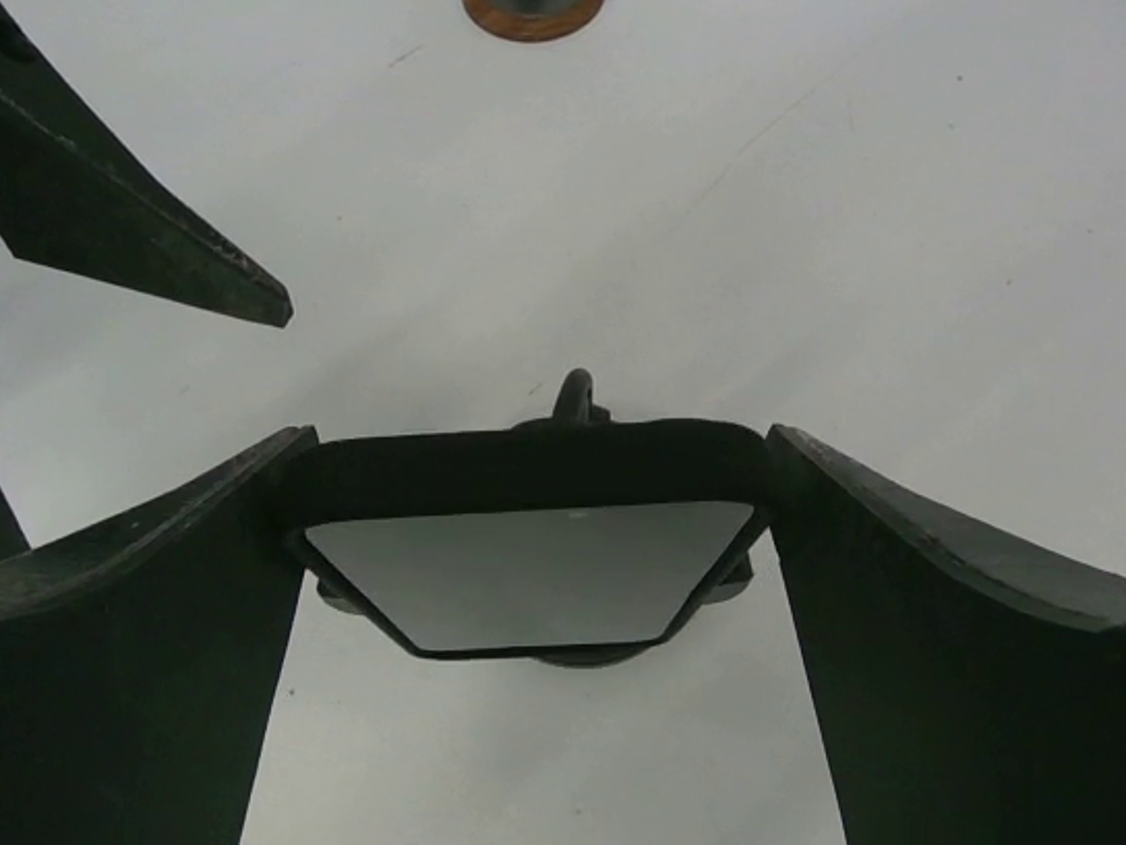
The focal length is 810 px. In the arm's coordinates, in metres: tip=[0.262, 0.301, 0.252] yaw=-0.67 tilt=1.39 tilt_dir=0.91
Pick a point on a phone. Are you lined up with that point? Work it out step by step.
Phone: pixel (526, 566)
Spot straight below the gripper: (567, 646)
Gap right in the image ≈ -0.003 m
Gap up in the image ≈ -0.022 m, ignoring height (the point only appears above the landing spot because of the viewpoint)
Image right, in the arm's axes = (cos(yaw), sin(yaw)) = (cos(-0.67), sin(-0.67)) = (0.784, -0.621)
Image up, in the arm's axes = (-sin(yaw), cos(yaw)) = (0.621, 0.784)
Move = gap right · image right + gap up · image up = -0.003 · (0.784, -0.621) + (-0.022) · (0.621, 0.784) = (-0.016, -0.015) m
Goal = tip + move = (0.262, 0.301) + (-0.016, -0.015) = (0.246, 0.286) m
Length of the move = √((-0.016)² + (-0.015)²) = 0.022 m
Lined up (within 0.02 m)? 0.022 ≥ 0.02, so no
